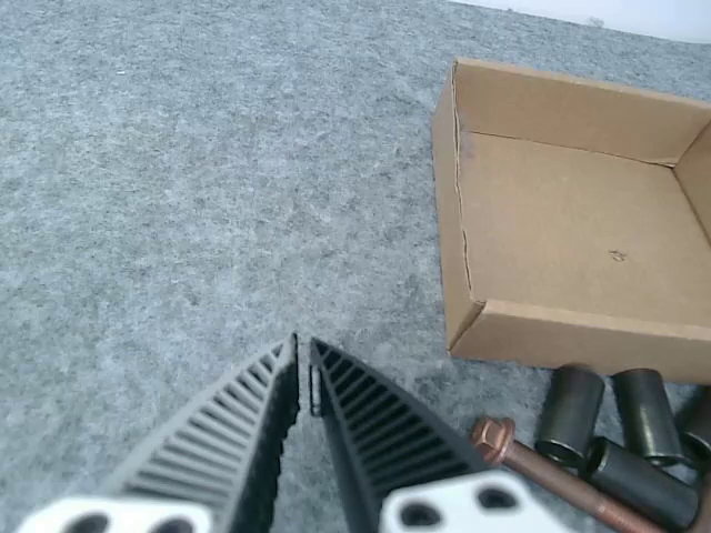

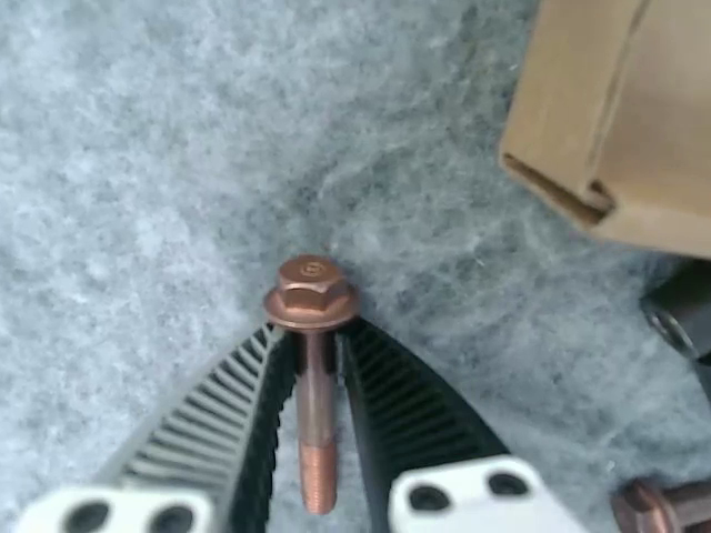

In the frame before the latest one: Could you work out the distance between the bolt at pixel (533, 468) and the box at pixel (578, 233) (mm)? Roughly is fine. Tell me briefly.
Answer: ~138 millimetres
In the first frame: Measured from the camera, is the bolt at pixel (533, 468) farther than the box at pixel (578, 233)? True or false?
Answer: false
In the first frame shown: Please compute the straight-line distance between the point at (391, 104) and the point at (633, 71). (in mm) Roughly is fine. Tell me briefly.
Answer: About 196 millimetres, straight-line.
